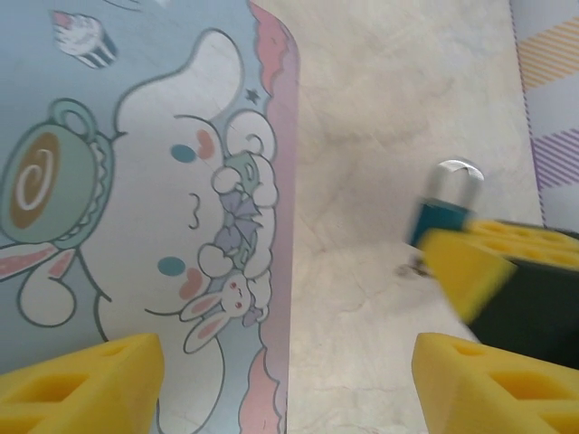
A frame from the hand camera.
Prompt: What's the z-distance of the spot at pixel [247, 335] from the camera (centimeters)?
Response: 11.7 cm

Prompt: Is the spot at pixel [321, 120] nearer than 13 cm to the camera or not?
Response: No

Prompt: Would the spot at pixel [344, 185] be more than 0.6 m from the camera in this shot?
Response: No

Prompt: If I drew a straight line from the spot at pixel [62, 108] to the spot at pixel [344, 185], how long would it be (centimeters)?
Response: 20.8 cm

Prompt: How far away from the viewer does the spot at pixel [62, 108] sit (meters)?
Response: 0.084 m

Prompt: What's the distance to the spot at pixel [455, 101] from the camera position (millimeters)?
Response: 406 mm

